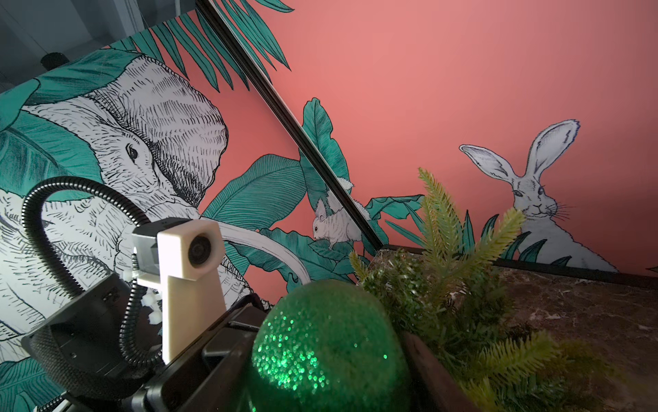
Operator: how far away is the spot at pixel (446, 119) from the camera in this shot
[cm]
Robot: 43.7 cm
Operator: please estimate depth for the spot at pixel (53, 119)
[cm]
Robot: 50.2 cm
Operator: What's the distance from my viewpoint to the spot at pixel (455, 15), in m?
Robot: 0.333 m
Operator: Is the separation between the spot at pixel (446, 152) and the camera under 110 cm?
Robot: Yes
